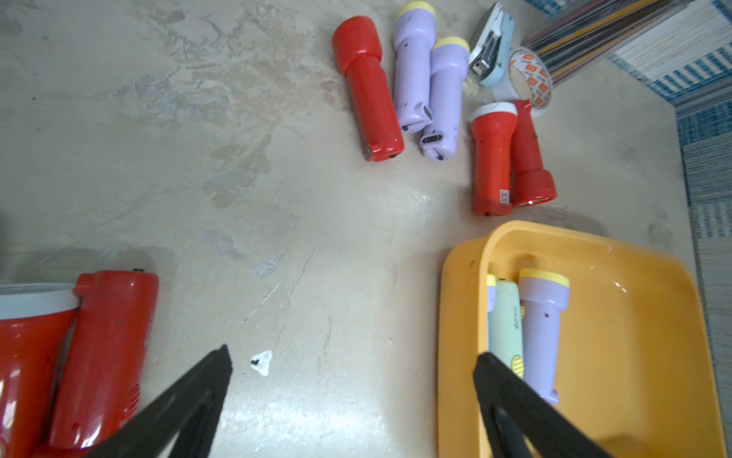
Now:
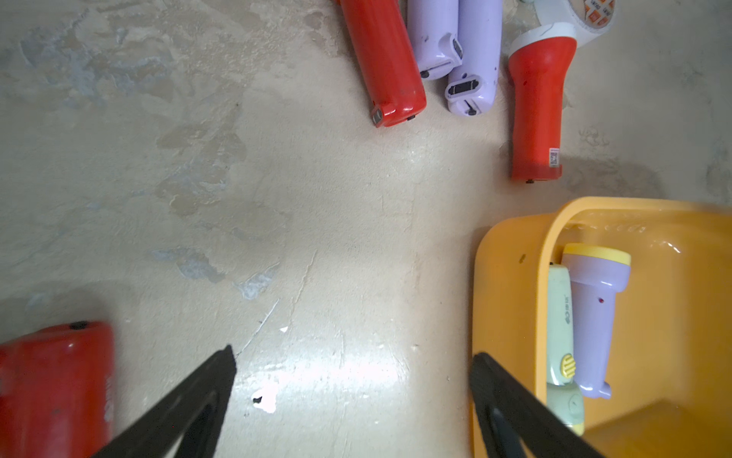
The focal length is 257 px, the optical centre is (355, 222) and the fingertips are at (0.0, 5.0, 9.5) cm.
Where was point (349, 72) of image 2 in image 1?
[350, 121]
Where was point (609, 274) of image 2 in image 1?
[553, 293]
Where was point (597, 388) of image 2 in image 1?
[546, 394]
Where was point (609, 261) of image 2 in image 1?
[552, 282]
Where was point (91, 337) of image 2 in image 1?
[145, 281]
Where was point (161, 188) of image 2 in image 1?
[207, 185]
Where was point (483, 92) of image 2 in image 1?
[446, 143]
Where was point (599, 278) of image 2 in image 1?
[545, 296]
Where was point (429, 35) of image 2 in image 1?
[407, 102]
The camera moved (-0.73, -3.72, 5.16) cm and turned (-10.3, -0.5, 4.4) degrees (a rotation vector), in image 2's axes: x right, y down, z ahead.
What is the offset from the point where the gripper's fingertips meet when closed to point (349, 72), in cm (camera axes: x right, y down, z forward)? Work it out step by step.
In image 1: (350, 121)
Lens distortion: small
Corrected for the turn = (350, 121) rotated by (10.3, 0.5, -4.4) degrees = (342, 64)
Disparity in y = 64 - 72 = -8 px, too small to triangulate
Estimated depth ~ 19.2 cm
Right of the camera ~ -0.5 cm
Down from the camera ~ -10.5 cm
From the fingertips = (right, down, depth) - fingertips = (-0.5, -10.5, 19.2) - (0.0, 5.0, 9.5) = (-0.5, -15.5, 9.7) cm
If I closed now, would that point be between the fingertips? no
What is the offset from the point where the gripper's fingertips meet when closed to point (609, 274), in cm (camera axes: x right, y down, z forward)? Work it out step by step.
In image 1: (553, 293)
Lens distortion: small
Corrected for the turn = (553, 293) rotated by (10.3, 0.5, -4.4) degrees = (554, 231)
Disparity in x = 554 - 609 = -55 px
Pixels from centre = 554 - 355 = 199 px
Depth = (focal length * move right - pixels from centre * move ahead) / disparity = (257 * (-0.73) - 199 * 5.16) / (-55) = (-187.61 - 1026.84) / (-55) = -1214.45 / (-55) = 22.1 cm
Right of the camera ~ 22.0 cm
Down from the camera ~ 4.2 cm
From the fingertips = (right, down, depth) - fingertips = (22.0, 4.2, 22.1) - (0.0, 5.0, 9.5) = (22.0, -0.8, 12.6) cm
If I closed now, would that point be between the fingertips? no
